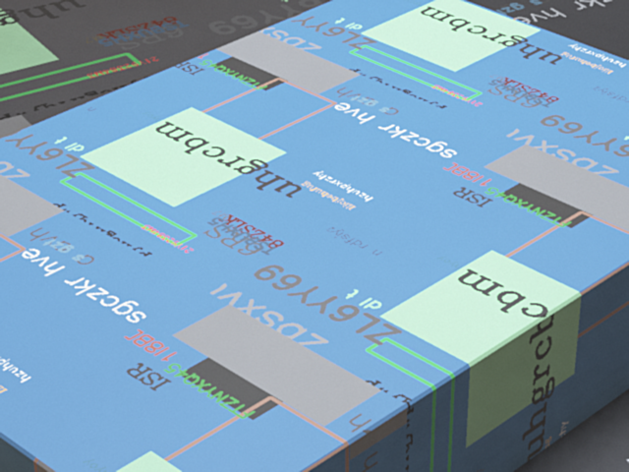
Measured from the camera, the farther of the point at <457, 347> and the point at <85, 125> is the point at <85, 125>.
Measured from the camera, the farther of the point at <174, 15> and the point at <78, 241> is the point at <174, 15>.
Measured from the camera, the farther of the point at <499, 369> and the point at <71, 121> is the point at <71, 121>.
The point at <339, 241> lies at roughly 526 mm from the camera.
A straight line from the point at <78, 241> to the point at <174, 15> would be 285 mm long.
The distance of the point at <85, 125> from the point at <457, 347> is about 176 mm.
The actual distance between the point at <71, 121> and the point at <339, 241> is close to 120 mm.
